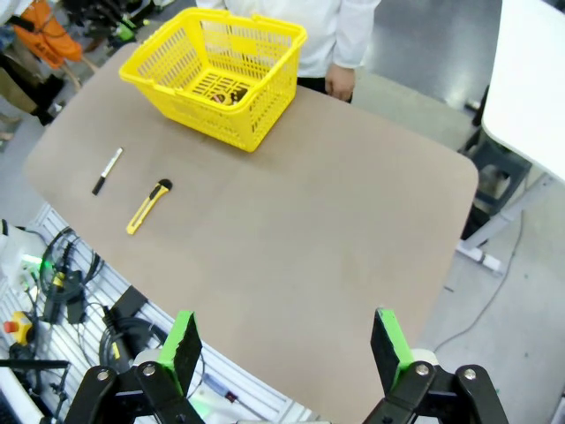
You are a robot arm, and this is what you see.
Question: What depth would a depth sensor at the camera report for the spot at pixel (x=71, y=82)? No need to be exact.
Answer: 232 cm

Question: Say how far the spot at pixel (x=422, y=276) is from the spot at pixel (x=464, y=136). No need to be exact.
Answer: 154 cm

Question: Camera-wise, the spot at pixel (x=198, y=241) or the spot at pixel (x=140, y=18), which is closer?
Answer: The spot at pixel (x=198, y=241)

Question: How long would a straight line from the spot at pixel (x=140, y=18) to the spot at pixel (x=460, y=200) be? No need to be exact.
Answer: 319 cm

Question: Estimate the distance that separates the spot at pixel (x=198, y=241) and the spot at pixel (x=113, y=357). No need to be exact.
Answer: 40 cm

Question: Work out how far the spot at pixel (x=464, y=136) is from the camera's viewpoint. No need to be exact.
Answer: 168 cm

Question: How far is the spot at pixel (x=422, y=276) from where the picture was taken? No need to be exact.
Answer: 54 cm

